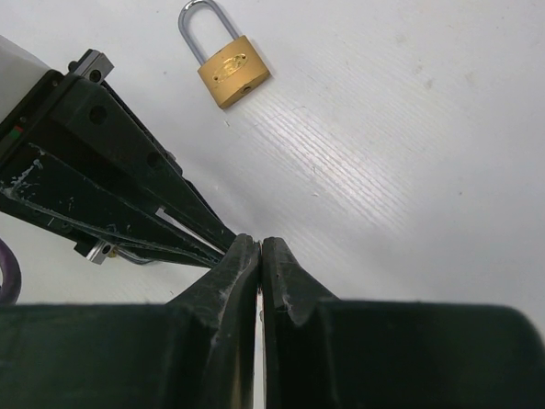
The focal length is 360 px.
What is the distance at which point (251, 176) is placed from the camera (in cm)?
33.0

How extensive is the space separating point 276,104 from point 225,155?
0.07 metres

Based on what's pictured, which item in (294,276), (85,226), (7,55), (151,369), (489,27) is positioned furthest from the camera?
(489,27)

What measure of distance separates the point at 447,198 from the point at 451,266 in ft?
0.18

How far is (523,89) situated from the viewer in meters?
0.28

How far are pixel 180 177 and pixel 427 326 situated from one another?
0.15 metres

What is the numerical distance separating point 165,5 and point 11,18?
20.9 centimetres

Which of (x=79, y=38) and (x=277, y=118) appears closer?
(x=277, y=118)

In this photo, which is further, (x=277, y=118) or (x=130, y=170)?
(x=277, y=118)

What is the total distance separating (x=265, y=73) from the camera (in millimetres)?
322

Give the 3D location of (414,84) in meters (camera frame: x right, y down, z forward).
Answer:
(0.119, -0.101, 0.301)

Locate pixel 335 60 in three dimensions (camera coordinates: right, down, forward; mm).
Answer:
(56, -129, 318)

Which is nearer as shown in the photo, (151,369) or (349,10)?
(151,369)

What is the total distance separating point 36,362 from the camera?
2.9cm

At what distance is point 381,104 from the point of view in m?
0.31

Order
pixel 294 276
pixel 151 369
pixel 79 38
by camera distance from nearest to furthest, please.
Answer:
pixel 151 369 < pixel 294 276 < pixel 79 38

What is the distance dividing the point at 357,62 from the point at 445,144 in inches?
4.04

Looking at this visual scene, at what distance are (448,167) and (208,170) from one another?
209 millimetres

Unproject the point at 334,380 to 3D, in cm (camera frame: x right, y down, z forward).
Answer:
(0.5, 1.5, 3.1)

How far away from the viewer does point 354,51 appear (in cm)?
31.4

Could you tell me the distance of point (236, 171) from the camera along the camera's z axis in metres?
0.33

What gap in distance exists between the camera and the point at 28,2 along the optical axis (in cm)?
41.2

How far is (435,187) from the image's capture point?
292mm
